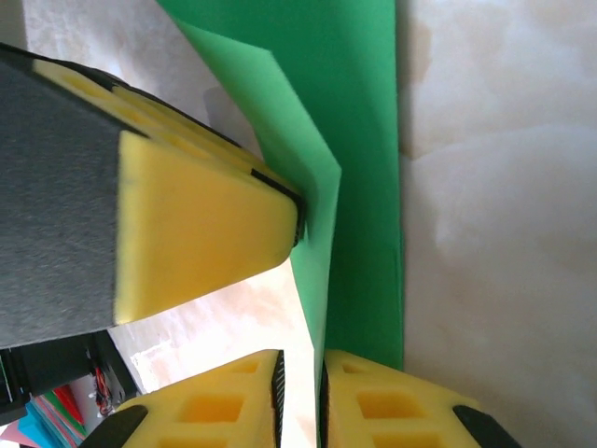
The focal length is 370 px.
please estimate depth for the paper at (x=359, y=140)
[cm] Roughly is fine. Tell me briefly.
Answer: Seen from the camera, the paper at (x=359, y=140) lies at a depth of 8 centimetres.
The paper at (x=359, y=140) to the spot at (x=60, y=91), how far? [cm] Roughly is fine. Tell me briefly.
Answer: From the paper at (x=359, y=140) to the spot at (x=60, y=91) it is 6 centimetres.
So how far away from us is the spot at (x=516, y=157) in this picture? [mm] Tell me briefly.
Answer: In this image, the depth of the spot at (x=516, y=157) is roughly 63 millimetres.
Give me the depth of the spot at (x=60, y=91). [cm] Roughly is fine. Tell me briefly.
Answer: Along the camera's viewing axis, the spot at (x=60, y=91) is 6 centimetres out.
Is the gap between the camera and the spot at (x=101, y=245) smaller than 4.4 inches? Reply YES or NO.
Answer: YES.
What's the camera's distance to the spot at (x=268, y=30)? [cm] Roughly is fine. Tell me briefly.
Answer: The spot at (x=268, y=30) sits 10 centimetres from the camera.
